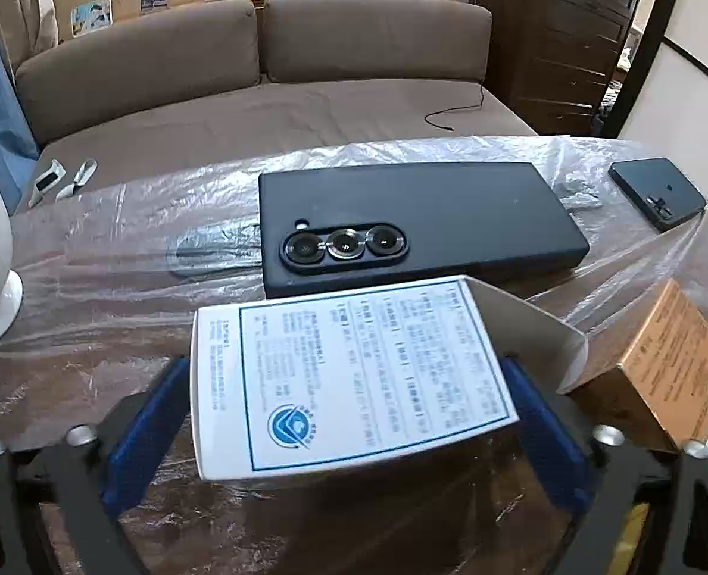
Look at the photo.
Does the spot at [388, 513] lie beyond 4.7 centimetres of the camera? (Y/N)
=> Y
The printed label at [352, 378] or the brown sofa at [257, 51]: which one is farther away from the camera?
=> The brown sofa is further away.
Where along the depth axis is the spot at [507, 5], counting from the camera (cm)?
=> Estimated at 108.7 centimetres.
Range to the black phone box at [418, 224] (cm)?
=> 14.4 centimetres, roughly.
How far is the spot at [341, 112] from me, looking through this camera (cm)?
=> It's about 103.8 centimetres away.
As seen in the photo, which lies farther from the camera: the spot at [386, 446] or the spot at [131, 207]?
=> Probably the spot at [131, 207].
